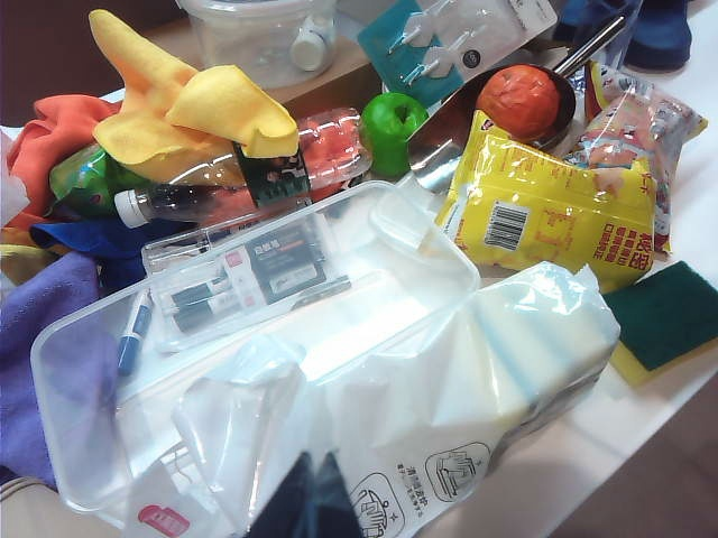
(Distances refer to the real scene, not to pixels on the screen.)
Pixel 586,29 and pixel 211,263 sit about 0.50 metres from each other.
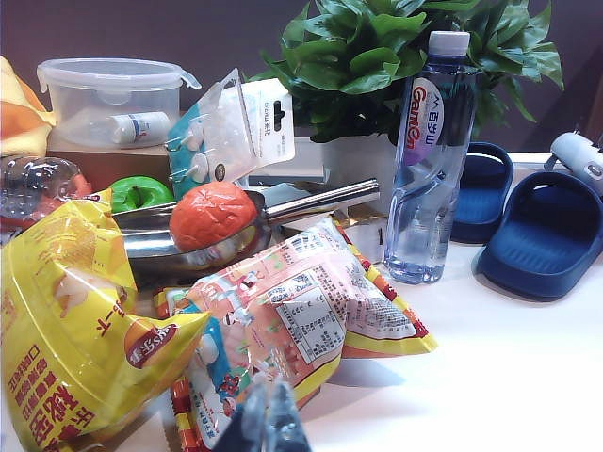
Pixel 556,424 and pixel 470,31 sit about 0.33 metres from each other.
